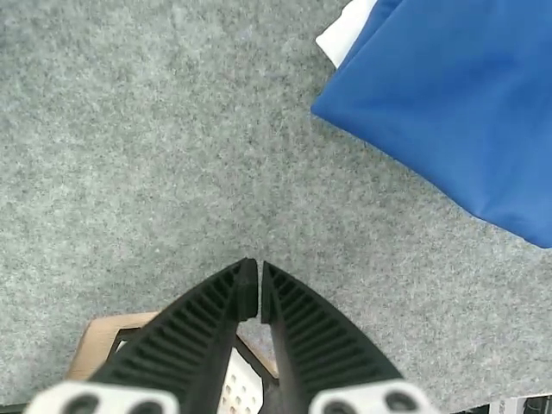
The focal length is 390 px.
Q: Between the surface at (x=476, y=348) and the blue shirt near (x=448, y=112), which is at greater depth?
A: the surface at (x=476, y=348)
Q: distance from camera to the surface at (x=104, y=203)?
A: 227 millimetres
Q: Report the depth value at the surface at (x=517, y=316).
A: 263 millimetres
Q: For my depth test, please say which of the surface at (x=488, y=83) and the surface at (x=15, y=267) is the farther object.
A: the surface at (x=15, y=267)
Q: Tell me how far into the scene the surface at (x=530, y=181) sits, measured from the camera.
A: 188 millimetres
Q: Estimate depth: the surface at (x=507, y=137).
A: 187 millimetres
